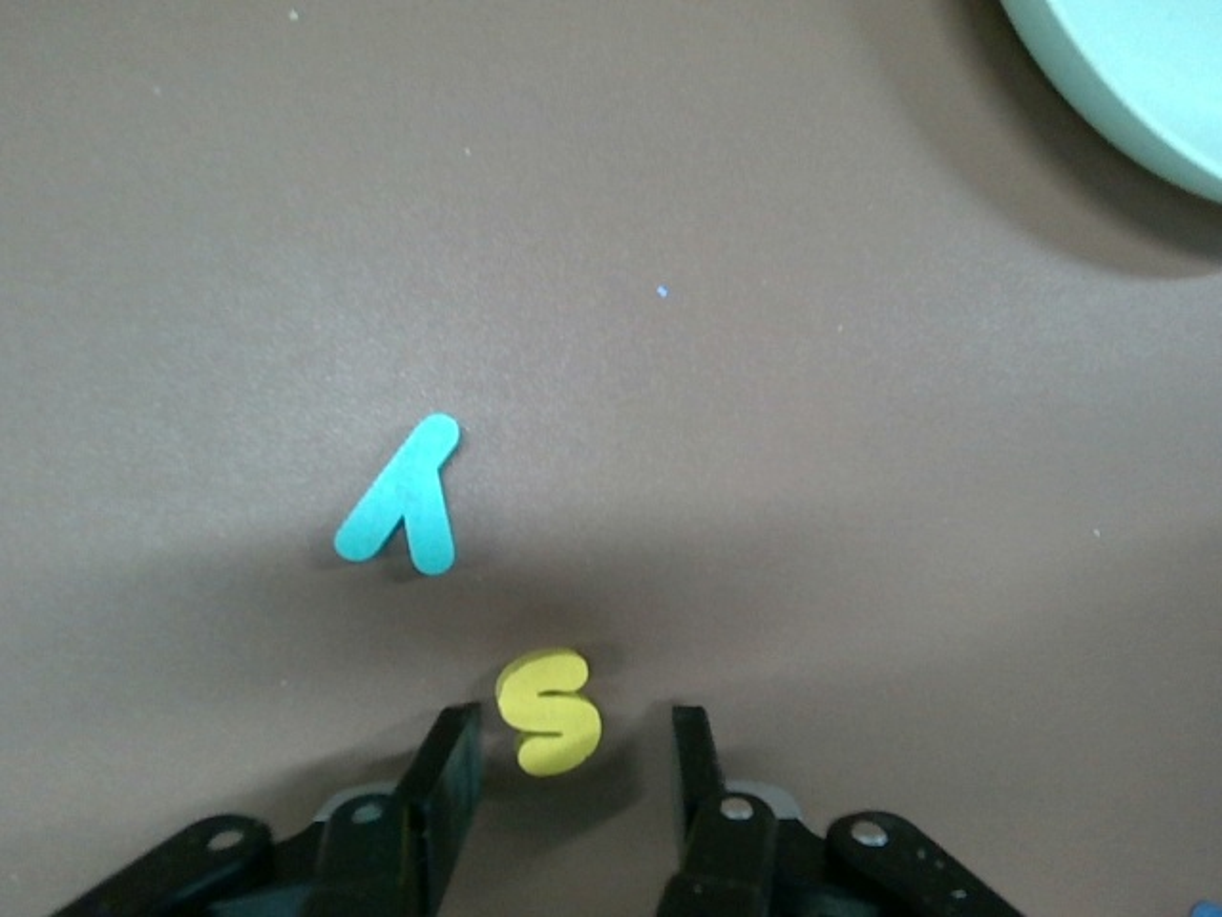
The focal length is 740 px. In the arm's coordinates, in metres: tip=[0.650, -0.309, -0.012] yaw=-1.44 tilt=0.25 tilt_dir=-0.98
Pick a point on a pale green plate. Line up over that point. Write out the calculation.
Pale green plate: at (1148, 77)
Where the gripper would land: (570, 746)
Gap right in the image ≈ 0.155 m
Gap up in the image ≈ 0.161 m
Image right, in the arm's axes = (cos(yaw), sin(yaw)) = (cos(-1.44), sin(-1.44)) = (0.130, -0.991)
Image up, in the arm's axes = (-sin(yaw), cos(yaw)) = (0.991, 0.130)
Move = gap right · image right + gap up · image up = 0.155 · (0.130, -0.991) + 0.161 · (0.991, 0.130) = (0.180, -0.133) m
Target = tip + move = (0.650, -0.309) + (0.180, -0.133) = (0.830, -0.442) m
Distance to move = √(0.180² + (-0.133)²) = 0.224 m
Lined up to begin with (within 0.02 m)? 0.224 ≥ 0.02, so no
